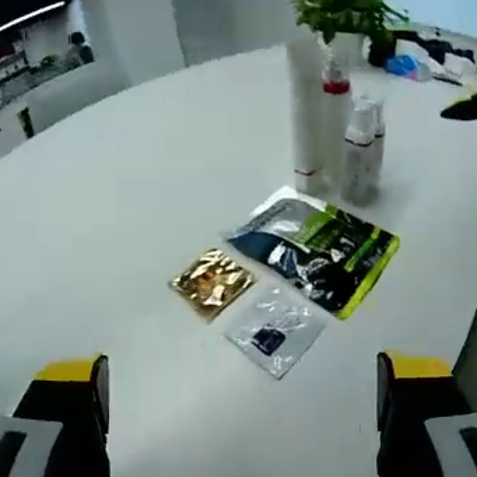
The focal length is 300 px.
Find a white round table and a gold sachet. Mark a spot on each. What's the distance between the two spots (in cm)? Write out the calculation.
White round table: pixel (79, 210), depth ~ 41.0 cm
Gold sachet: pixel (211, 283), depth ~ 27.9 cm
Difference across the image ~ 23.1 cm
Depth difference = 41.0 - 27.9 = 13.1 cm
Total distance = sqrt(difference across the image**2 + depth difference**2) = sqrt(23.1**2 + 13.1**2) = 26.6 cm
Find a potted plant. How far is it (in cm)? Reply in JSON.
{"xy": [344, 7], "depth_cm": 74.0}
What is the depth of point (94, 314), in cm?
26.8
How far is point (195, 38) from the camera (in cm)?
289.2
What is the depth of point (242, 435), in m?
0.173
